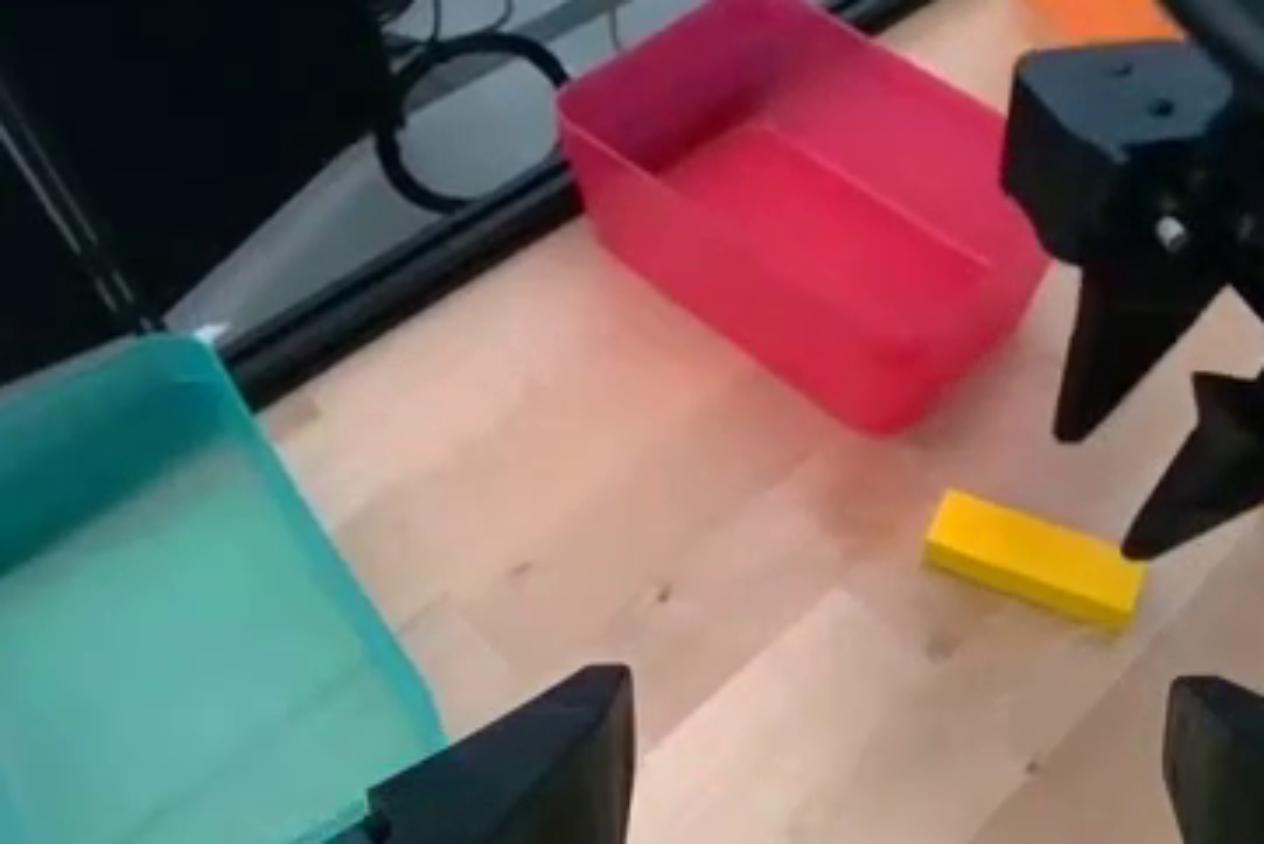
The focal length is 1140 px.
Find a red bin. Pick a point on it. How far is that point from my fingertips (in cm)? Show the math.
Where the fingertips would meet: pixel (898, 735), depth ~ 11.0 cm
Red bin: pixel (803, 194), depth ~ 51.2 cm
Ahead = object depth - fingertip depth = 51.2 - 11.0 = 40.2 cm
Right of the fingertips ~ -0.5 cm
Down from the fingertips ~ -17.3 cm
Straight-line distance = sqrt(ahead**2 + right**2 + down**2) = sqrt(40.2**2 + (-0.5)**2 + (-17.3)**2) = 43.8 cm
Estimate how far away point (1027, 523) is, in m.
0.405
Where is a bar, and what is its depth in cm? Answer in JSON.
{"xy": [1034, 555], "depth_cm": 39.9}
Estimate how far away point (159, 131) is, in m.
1.373
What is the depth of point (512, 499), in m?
0.417
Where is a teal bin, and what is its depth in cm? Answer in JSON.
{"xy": [85, 667], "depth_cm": 37.2}
